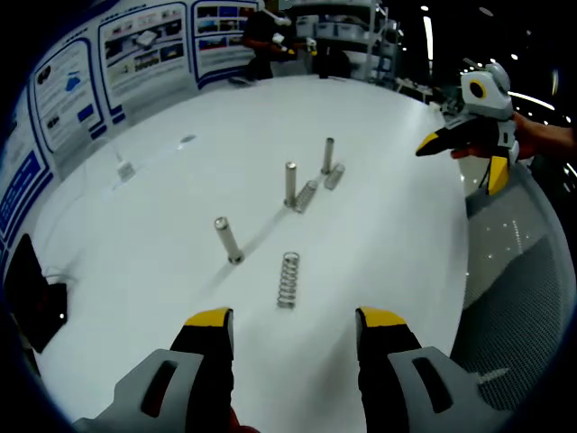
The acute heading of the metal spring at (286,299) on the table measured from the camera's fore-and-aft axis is 7°.
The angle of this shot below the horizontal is 48°.
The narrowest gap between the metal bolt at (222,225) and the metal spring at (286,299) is 4.0cm.
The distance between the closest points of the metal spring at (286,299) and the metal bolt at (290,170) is 6.5cm.
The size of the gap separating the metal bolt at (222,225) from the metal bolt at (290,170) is 8.2cm.
